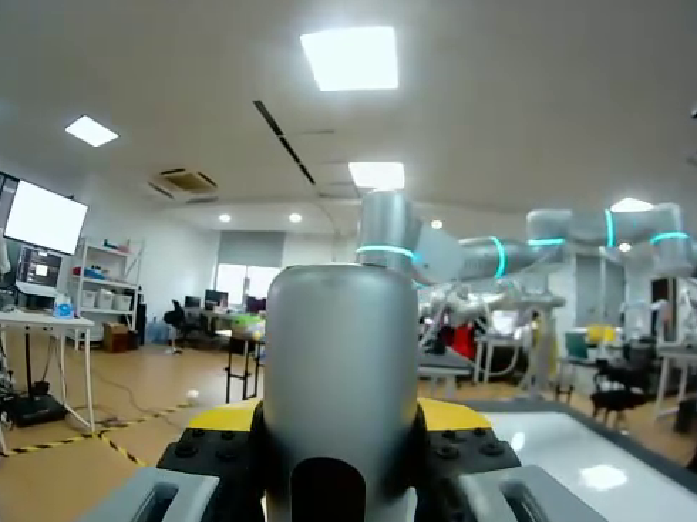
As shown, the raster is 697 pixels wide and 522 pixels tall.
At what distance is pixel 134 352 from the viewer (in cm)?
344.4

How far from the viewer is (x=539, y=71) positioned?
58.43 inches

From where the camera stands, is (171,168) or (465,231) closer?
(171,168)

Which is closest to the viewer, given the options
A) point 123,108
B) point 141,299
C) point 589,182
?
point 123,108

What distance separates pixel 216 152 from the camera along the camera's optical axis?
307.4 centimetres

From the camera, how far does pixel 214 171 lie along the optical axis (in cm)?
354.7

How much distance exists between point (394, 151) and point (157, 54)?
2.408m

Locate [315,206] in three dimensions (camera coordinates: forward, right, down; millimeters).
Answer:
(4532, -507, -825)

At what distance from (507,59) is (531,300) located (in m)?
1.671

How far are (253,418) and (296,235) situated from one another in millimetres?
5700

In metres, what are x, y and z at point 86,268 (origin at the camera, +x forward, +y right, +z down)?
(2.962, -3.584, 0.054)

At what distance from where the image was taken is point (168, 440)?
146.8cm

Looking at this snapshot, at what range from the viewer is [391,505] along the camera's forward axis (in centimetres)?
7.3

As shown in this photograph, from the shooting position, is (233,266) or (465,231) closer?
(465,231)

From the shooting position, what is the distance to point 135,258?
3.996 metres

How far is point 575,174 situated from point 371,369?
3.734 meters

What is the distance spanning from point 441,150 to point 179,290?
16.335 ft

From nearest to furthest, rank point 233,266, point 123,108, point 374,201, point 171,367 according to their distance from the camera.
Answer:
point 374,201
point 123,108
point 171,367
point 233,266

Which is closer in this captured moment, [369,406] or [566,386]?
[369,406]

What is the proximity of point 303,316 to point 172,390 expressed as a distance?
318.2 cm

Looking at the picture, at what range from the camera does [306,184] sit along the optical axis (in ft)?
12.719

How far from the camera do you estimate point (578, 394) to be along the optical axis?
265.7cm

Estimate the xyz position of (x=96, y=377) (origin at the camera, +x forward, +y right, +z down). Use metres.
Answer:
(2.045, -2.522, 1.137)
